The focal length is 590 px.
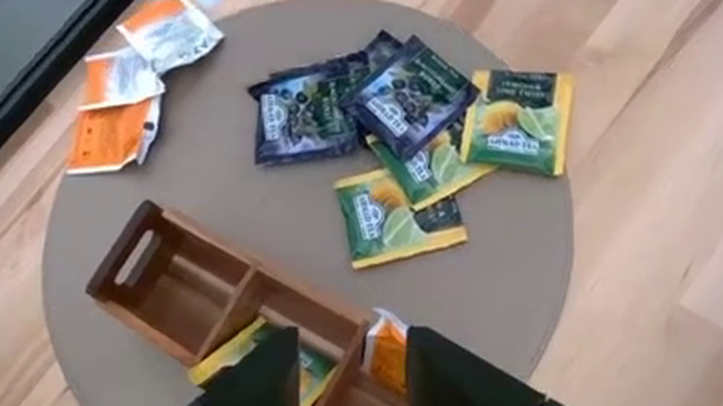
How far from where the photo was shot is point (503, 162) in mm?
398

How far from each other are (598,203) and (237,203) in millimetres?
240

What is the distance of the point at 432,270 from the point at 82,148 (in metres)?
0.29

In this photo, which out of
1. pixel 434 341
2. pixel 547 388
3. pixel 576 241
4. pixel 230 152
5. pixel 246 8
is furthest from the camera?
pixel 246 8

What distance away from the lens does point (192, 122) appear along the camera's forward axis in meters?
0.45

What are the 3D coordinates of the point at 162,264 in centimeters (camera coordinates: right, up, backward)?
(-13.6, -4.2, -39.0)

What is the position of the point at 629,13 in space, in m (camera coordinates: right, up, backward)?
(0.182, 0.129, -0.436)

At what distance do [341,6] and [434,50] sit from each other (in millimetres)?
85

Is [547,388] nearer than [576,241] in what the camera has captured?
Yes

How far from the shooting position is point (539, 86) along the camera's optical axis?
42.0 cm

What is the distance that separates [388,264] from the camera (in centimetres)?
38.8

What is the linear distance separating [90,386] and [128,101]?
0.22m

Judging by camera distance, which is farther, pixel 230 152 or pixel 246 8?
pixel 246 8

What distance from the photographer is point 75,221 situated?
43.5 cm

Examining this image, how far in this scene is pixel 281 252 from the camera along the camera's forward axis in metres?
0.40

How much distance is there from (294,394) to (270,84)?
0.36m

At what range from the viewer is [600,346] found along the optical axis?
35.4 centimetres

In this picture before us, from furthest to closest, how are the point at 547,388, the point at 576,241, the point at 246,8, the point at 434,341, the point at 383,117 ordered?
the point at 246,8, the point at 383,117, the point at 576,241, the point at 547,388, the point at 434,341

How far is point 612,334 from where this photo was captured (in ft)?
1.17

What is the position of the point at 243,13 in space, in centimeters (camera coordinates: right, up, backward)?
(-9.8, 15.4, -48.7)

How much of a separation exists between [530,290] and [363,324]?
114mm

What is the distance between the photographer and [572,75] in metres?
0.42

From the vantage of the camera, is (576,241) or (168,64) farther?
(168,64)
